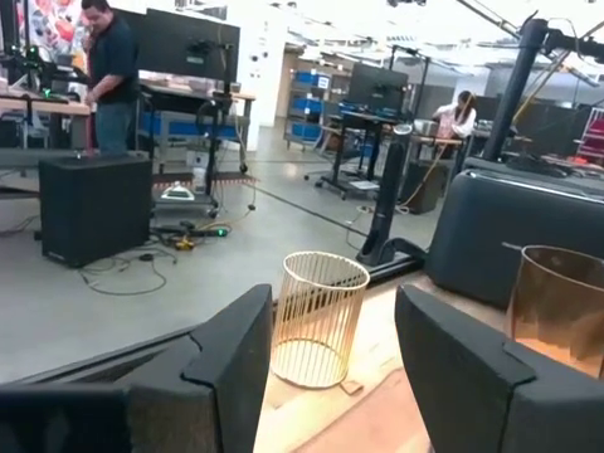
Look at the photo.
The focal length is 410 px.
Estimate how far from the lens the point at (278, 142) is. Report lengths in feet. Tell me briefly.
Approximately 19.3 ft.
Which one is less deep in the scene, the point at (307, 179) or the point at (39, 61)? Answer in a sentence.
Pretty sure it's the point at (39, 61).
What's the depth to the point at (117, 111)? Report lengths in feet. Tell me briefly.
9.4 ft or so.
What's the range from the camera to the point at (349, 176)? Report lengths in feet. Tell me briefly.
Maybe 17.1 ft.
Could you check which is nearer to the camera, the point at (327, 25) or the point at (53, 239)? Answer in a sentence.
The point at (53, 239) is closer to the camera.
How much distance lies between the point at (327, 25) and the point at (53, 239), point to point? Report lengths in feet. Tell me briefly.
Approximately 15.1 ft.
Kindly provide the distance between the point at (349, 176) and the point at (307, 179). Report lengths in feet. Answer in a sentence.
My estimate is 1.9 ft.
